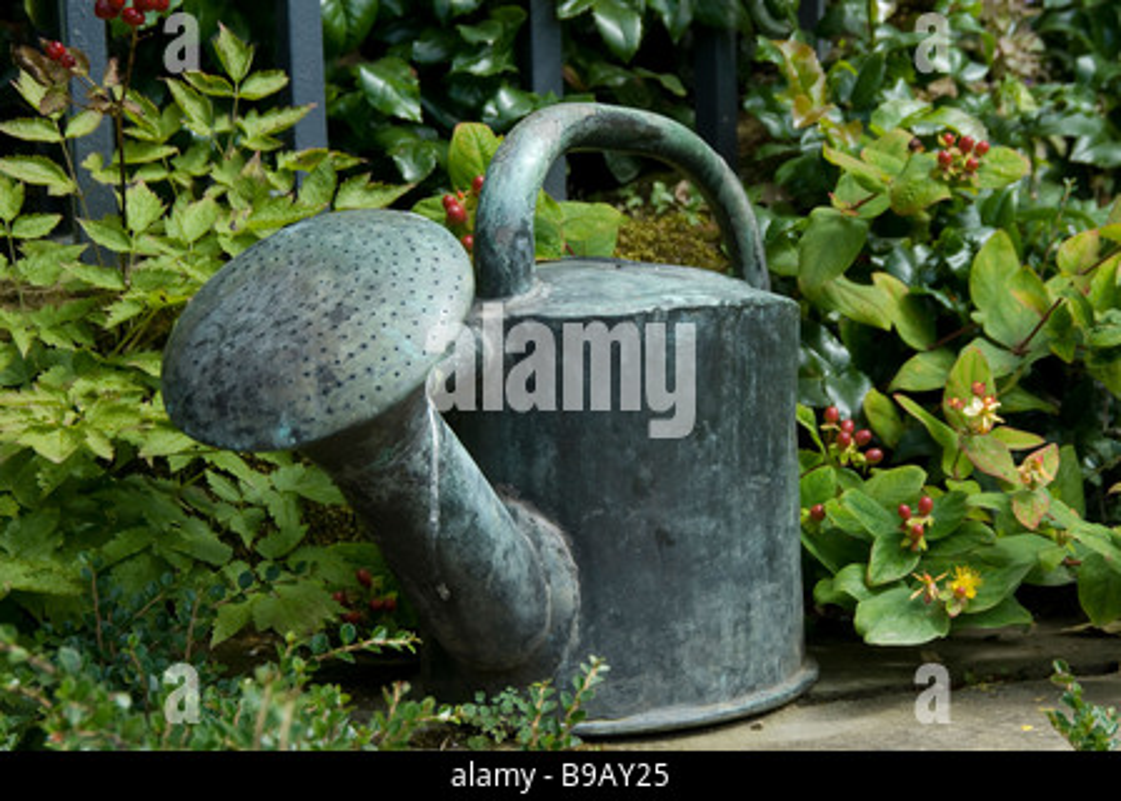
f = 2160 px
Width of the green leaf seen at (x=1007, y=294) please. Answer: 0.045 m
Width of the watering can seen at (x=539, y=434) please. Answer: 0.363 m
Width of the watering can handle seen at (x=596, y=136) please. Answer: 0.137 m
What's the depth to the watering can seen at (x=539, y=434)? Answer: 1.133 m
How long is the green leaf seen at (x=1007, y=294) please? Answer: 0.072 m
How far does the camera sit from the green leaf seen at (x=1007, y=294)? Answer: 1.392 m
